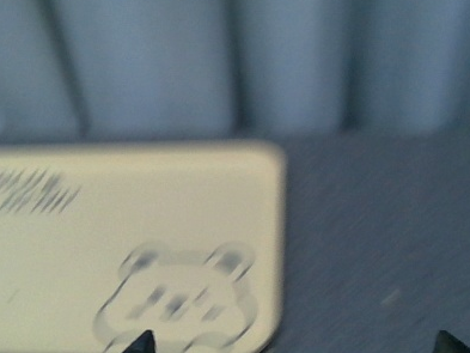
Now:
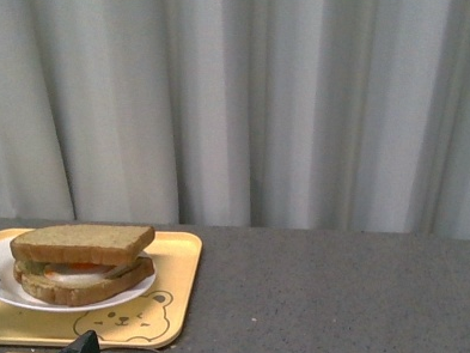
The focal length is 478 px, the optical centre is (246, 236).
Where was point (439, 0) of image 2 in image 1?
out of view
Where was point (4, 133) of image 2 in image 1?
out of view
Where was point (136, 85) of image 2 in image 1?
out of view
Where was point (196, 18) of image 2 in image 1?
out of view
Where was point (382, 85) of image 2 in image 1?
out of view
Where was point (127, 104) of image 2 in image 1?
out of view
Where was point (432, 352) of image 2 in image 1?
out of view
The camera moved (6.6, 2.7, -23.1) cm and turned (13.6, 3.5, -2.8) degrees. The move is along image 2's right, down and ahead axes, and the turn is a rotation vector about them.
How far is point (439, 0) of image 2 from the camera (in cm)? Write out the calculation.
Same point in image 1: out of view, so can't triangulate
Depth: about 55.6 cm
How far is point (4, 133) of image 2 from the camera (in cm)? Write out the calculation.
Same point in image 1: out of view, so can't triangulate
Depth: about 65.1 cm
